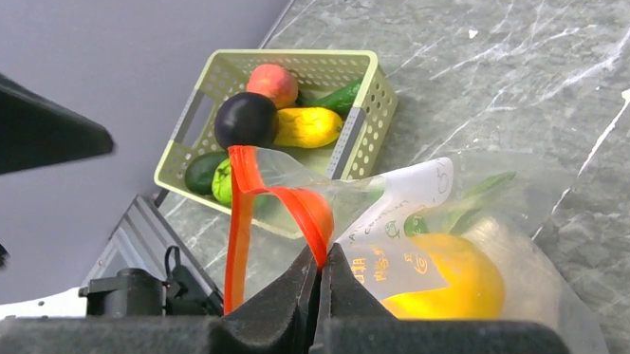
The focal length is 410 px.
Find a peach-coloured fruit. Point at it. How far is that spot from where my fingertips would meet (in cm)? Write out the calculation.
Where the fingertips would meet: pixel (323, 250), depth ≈ 14.9 cm
Peach-coloured fruit: pixel (271, 82), depth ≈ 50.9 cm
Forward = object depth − fingertip depth = 50.9 − 14.9 = 36.0 cm
Right of the fingertips ≈ -7.8 cm
Down from the fingertips ≈ -16.2 cm
Straight-line distance = √(forward² + right² + down²) = √(36.0² + (-7.8)² + (-16.2)²) = 40.2 cm
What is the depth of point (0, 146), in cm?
20.7
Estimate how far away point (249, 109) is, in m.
0.461
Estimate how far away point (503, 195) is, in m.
0.376
